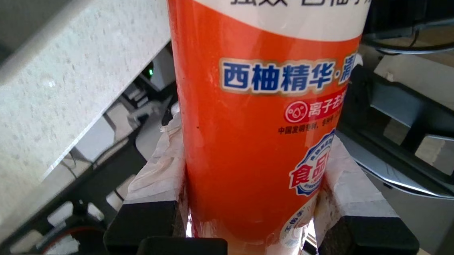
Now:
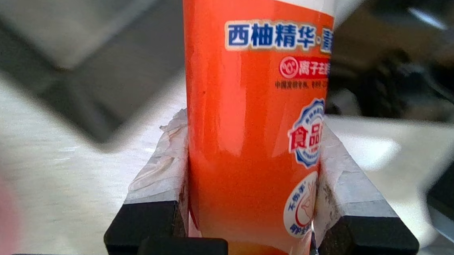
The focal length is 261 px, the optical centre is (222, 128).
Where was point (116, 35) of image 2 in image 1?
out of view
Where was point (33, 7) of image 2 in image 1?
out of view
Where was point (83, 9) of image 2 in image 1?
out of view
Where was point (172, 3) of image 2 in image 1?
out of view
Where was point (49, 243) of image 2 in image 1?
out of view
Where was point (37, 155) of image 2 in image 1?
out of view
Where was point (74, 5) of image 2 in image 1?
out of view
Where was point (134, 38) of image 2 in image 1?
out of view
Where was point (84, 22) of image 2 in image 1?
out of view
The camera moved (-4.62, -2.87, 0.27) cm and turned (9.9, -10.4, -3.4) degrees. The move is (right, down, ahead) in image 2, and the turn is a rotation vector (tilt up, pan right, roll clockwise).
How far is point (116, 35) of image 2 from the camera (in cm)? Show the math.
Match in image 1: out of view, so can't triangulate
Depth by eye ≈ 41.0 cm
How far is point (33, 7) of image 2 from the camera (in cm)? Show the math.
Match in image 1: out of view, so can't triangulate
Depth by eye ≈ 33.9 cm
